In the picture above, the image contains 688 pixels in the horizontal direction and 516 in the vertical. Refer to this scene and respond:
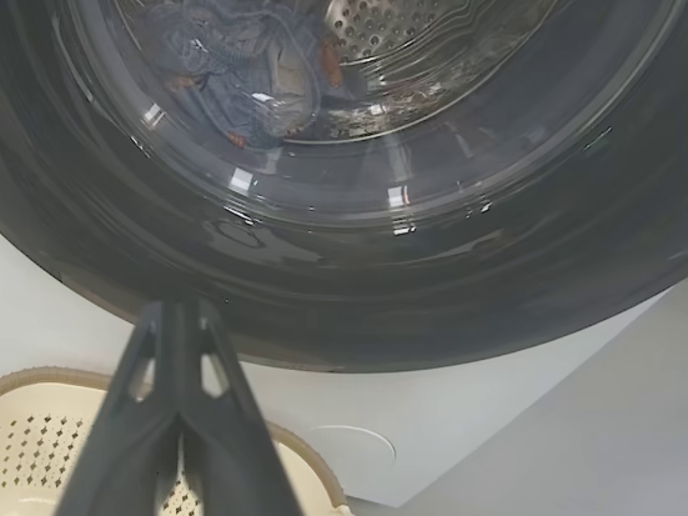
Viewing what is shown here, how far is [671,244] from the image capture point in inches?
14.98

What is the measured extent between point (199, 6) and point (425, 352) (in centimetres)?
26.9

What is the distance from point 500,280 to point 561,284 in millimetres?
33

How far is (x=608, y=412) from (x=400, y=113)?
0.830 meters

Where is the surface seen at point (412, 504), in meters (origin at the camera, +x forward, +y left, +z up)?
(0.716, -0.074, -0.275)

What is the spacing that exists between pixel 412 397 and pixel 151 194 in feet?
0.918

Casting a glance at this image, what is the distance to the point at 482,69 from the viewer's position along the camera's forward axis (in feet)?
1.315

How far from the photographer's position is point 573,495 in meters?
0.881

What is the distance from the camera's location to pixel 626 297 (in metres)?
0.398

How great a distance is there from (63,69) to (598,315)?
344 mm

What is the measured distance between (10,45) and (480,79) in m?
0.279

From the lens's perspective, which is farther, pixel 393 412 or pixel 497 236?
pixel 393 412

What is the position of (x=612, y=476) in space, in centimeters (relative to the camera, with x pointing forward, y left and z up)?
(96.0, -37.0, -30.8)

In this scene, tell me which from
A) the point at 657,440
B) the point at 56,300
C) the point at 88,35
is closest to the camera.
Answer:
the point at 88,35

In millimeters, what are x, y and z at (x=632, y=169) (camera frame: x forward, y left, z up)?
(366, -151, 48)

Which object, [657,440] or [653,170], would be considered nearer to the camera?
[653,170]

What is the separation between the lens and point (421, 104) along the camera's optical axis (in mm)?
420

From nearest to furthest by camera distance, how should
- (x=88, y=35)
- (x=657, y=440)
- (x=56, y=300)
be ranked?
(x=88, y=35), (x=56, y=300), (x=657, y=440)

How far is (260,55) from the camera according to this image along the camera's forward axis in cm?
41.3

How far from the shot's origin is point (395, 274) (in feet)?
1.310

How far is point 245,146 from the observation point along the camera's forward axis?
0.423m

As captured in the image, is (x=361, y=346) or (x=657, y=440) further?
(x=657, y=440)

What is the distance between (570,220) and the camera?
0.383 m
